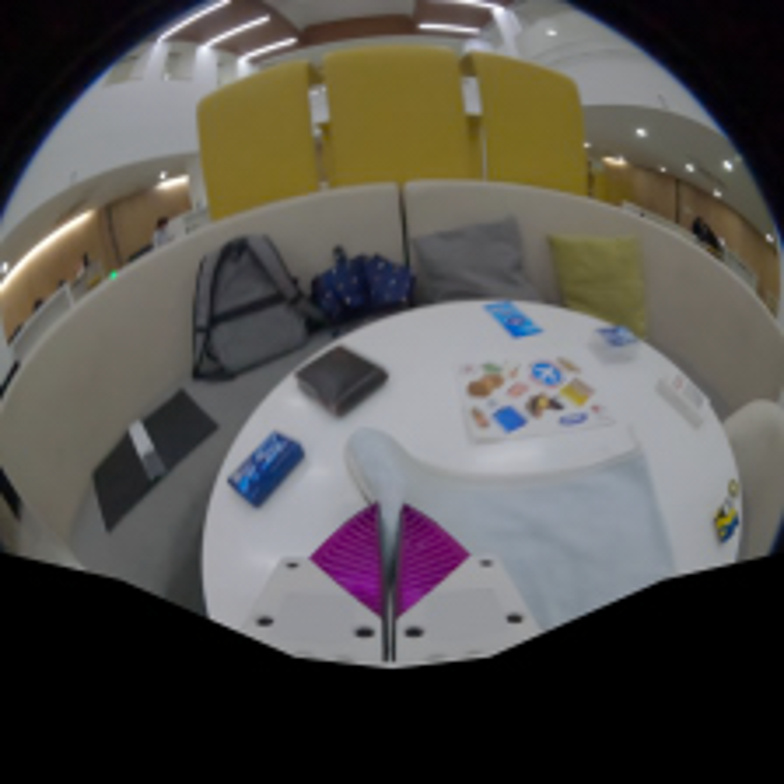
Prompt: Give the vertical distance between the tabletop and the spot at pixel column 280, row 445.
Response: approximately 0.022 metres

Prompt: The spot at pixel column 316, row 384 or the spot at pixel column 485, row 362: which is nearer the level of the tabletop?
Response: the spot at pixel column 485, row 362

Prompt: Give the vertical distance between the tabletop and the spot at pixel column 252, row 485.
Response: approximately 0.023 metres

